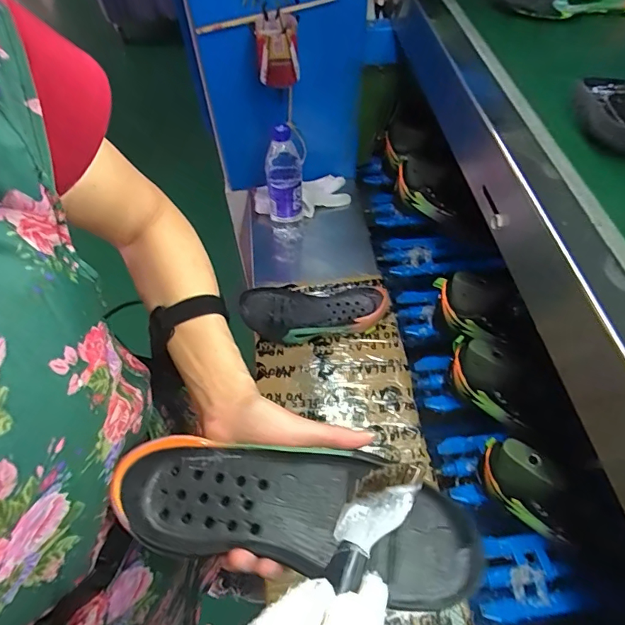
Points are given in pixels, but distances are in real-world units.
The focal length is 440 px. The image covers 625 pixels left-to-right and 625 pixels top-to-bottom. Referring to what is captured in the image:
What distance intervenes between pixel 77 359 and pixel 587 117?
0.46 meters

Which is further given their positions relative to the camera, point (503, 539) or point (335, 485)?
point (503, 539)

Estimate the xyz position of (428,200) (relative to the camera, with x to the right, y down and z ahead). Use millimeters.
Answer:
(235, -226, 898)

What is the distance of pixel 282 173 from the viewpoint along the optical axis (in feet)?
2.58

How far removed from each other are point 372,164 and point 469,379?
596mm

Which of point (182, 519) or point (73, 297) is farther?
point (182, 519)

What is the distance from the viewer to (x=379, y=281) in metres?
0.82

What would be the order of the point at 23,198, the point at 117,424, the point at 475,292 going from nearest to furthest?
the point at 23,198
the point at 117,424
the point at 475,292

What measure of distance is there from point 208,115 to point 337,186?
0.30 meters

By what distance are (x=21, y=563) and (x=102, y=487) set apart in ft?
0.17

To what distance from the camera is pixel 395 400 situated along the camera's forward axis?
685mm

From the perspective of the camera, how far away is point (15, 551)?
0.723ft

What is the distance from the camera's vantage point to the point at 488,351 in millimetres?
638

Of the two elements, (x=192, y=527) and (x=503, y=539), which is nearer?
(x=192, y=527)

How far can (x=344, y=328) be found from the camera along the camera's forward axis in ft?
2.42

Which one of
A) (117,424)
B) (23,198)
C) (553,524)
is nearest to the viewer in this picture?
(23,198)

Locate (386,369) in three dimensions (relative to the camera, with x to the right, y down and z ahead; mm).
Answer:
(119, 91, 717)

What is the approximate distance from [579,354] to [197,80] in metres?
0.82

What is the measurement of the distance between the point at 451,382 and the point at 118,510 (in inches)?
20.96

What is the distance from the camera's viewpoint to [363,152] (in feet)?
3.36

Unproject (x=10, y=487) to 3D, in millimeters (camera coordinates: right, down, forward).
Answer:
(-137, 80, 203)

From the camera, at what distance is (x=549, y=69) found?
0.63m

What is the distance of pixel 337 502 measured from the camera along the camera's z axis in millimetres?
326
